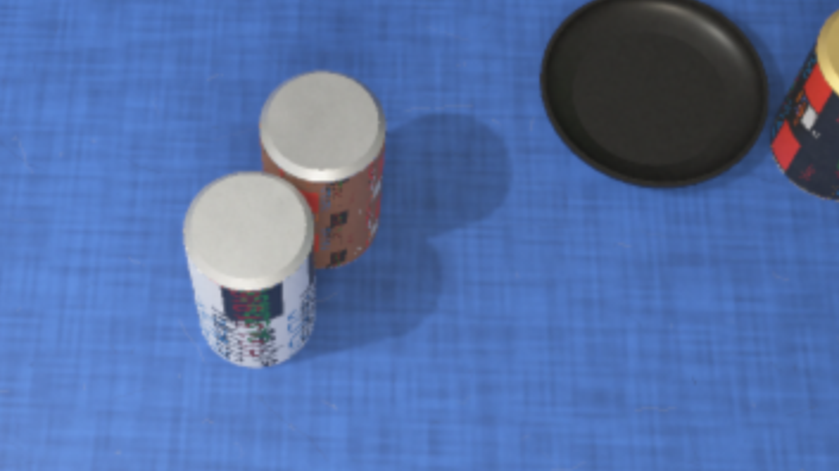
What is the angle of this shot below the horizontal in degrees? 65
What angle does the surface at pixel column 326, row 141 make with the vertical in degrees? 90
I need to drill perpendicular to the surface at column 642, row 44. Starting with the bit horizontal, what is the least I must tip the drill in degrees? 89
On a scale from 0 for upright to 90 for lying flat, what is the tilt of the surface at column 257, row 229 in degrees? 90
